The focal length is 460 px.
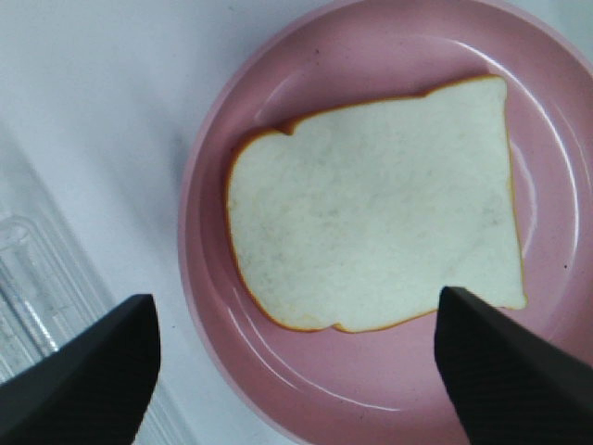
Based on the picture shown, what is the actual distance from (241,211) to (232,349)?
63 mm

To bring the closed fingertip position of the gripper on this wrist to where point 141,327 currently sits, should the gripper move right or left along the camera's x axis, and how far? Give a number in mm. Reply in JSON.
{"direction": "left", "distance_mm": 35}

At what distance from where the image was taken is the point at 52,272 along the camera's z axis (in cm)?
21.4

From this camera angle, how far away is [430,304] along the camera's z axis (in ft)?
0.683

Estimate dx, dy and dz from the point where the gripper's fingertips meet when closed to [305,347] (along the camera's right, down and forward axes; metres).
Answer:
(0.005, 0.039, 0.103)

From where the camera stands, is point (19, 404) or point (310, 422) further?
point (310, 422)

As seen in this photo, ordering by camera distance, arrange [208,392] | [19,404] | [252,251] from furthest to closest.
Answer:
1. [208,392]
2. [252,251]
3. [19,404]

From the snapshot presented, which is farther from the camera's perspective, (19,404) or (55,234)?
(55,234)

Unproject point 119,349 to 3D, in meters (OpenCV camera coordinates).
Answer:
(-0.036, 0.030, 0.095)

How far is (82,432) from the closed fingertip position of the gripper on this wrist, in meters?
0.056

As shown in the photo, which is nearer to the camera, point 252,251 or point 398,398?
point 252,251

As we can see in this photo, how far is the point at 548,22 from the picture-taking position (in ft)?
0.750

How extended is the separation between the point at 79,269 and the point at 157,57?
0.105m

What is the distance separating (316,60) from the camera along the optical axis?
20.8cm

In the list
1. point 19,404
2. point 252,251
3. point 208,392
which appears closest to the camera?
point 19,404

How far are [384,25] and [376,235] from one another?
0.302 ft

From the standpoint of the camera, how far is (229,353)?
0.669 ft

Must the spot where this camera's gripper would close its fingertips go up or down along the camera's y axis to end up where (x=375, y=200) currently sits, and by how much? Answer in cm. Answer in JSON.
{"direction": "up", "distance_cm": 3.2}

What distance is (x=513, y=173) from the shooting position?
0.224m

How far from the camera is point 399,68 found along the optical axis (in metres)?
0.213

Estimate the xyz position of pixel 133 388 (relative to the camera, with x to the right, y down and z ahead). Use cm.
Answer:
(-3.6, 4.2, 10.3)

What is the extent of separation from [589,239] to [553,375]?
7.01 inches

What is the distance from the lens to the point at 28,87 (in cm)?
20.5

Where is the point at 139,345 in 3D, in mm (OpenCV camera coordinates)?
(-36, 33, 105)

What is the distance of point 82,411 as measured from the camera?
8.0 cm

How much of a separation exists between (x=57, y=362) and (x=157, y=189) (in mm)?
138

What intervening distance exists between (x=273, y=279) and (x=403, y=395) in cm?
9.5
